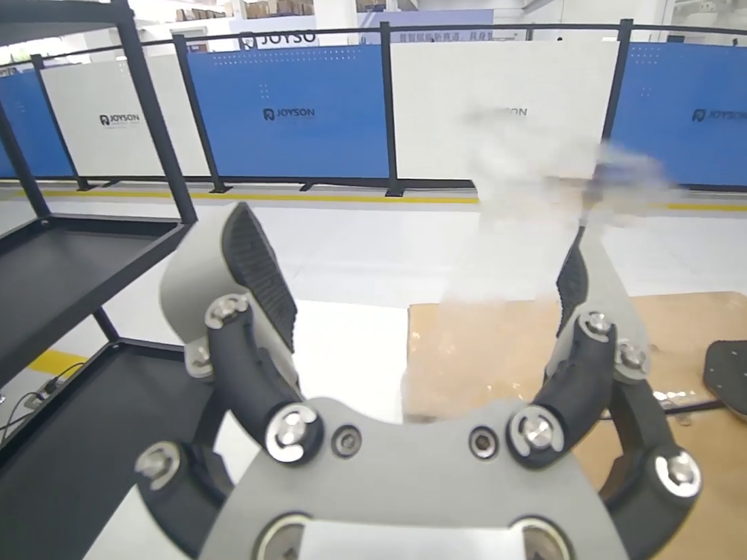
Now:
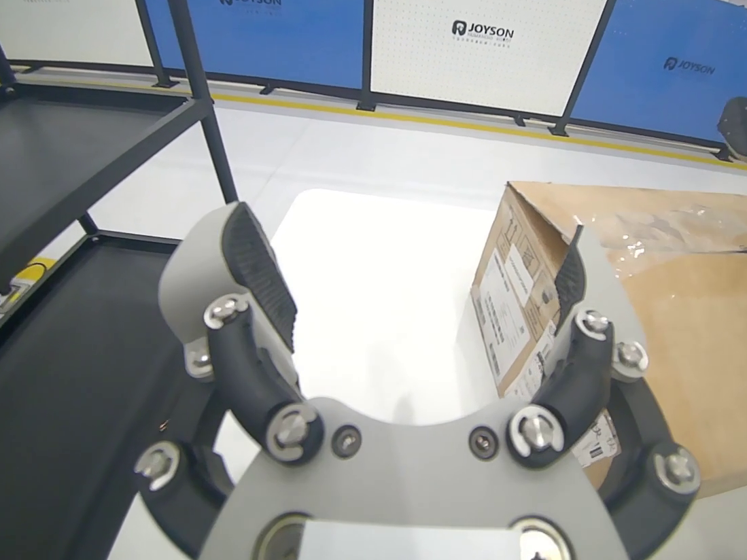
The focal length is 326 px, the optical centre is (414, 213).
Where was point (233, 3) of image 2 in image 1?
[275, 118]
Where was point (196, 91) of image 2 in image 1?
[183, 215]
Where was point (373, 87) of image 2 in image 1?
[399, 174]
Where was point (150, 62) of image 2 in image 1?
[208, 172]
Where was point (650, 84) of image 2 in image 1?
[683, 138]
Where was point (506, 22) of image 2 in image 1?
[519, 101]
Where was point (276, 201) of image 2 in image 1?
[305, 290]
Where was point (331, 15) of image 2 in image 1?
[357, 117]
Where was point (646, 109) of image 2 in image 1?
[684, 163]
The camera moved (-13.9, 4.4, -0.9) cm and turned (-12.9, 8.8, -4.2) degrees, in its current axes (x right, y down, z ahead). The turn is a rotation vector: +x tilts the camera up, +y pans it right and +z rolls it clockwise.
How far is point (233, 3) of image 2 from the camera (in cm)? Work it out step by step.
Match in image 1: (275, 118)
Lens distortion: too large to triangulate
Depth ≈ 201.2 cm
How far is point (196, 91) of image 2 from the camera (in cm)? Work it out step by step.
Match in image 1: (183, 215)
Lens distortion: too large to triangulate
Depth ≈ 48.2 cm
